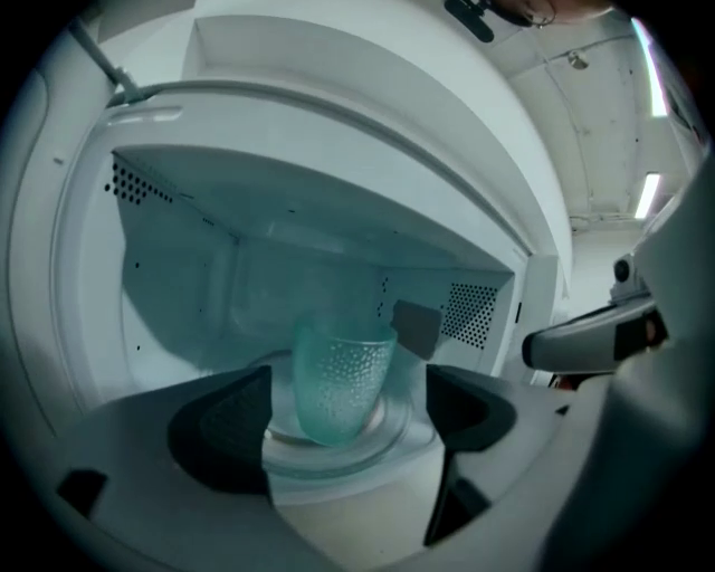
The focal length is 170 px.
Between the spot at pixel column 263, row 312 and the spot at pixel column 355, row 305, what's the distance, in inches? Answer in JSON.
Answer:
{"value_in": 6.9}
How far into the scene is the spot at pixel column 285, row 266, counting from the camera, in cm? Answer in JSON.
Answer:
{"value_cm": 27.9}
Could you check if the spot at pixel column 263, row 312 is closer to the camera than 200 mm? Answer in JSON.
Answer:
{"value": false}
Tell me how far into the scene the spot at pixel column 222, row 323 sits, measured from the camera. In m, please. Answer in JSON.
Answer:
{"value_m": 0.236}
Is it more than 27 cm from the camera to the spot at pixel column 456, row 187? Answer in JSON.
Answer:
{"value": true}
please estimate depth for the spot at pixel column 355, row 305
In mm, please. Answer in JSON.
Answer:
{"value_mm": 334}
